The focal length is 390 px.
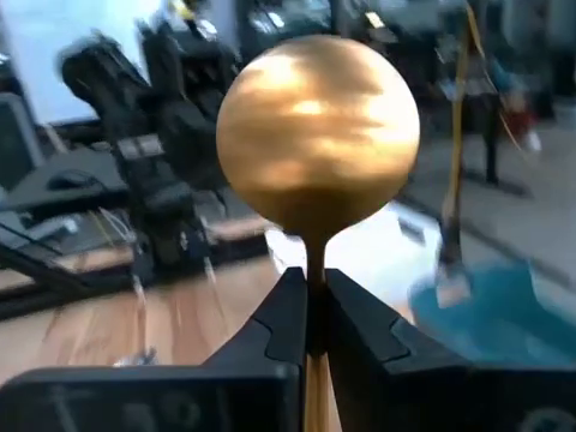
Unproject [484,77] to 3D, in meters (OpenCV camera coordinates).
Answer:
(1.371, -0.970, 2.726)

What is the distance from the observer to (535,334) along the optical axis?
1.276 ft

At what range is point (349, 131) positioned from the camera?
88mm

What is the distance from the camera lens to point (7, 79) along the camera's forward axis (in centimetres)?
298.4

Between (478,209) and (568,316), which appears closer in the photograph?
(568,316)

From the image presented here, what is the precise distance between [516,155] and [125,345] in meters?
4.04

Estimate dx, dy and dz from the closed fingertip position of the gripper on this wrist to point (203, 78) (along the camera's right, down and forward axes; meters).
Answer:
(-0.089, -0.149, 0.257)

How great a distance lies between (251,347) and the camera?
0.06 meters

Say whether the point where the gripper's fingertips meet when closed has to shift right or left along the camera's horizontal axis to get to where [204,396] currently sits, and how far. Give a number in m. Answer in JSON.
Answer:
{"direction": "left", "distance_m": 0.016}

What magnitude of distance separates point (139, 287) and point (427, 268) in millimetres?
405

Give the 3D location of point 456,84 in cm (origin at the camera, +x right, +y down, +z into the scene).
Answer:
(103.2, -80.6, 239.0)

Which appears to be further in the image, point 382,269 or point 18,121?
point 18,121

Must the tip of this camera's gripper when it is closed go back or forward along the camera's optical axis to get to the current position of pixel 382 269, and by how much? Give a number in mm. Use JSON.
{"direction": "forward", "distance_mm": 340}

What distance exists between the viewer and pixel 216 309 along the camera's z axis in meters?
0.52

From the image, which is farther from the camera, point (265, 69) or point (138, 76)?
point (138, 76)

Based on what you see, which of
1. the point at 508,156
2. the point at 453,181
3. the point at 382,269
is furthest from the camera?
the point at 508,156

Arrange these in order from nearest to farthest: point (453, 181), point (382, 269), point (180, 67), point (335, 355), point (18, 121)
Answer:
point (335, 355), point (180, 67), point (382, 269), point (18, 121), point (453, 181)

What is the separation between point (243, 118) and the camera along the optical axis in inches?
3.58

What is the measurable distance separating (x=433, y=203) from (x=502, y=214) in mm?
462

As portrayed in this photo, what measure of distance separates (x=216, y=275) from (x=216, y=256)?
37 mm

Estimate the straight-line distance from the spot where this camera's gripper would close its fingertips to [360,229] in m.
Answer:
0.48

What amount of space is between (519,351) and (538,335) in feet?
0.08

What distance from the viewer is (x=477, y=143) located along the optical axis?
4.16m

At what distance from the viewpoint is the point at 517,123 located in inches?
152.62

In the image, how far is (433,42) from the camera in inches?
88.47

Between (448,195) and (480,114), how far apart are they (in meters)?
1.60

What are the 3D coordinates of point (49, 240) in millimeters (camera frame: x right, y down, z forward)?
(-1141, 118, 1832)
